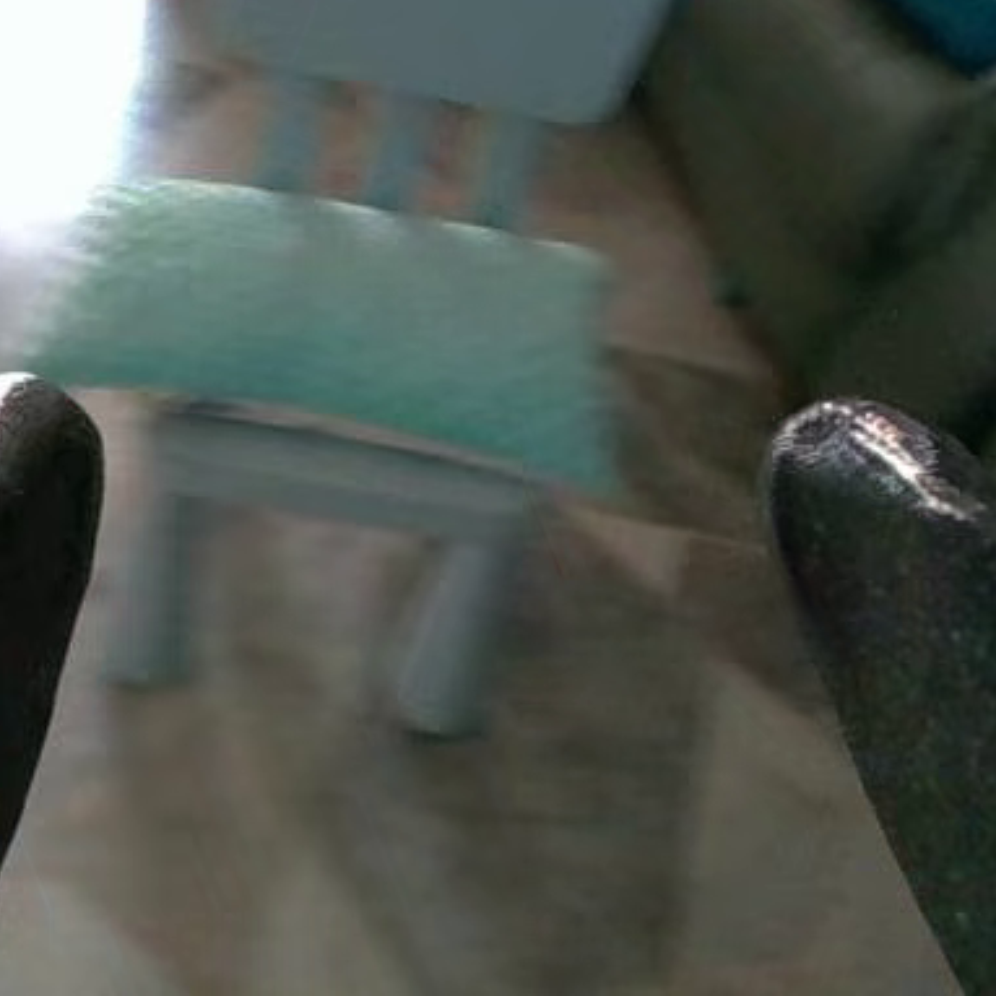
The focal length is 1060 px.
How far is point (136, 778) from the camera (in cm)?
86.5
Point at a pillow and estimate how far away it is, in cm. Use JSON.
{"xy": [498, 321], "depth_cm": 79.8}
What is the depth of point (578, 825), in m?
0.894
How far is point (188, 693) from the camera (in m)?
0.920
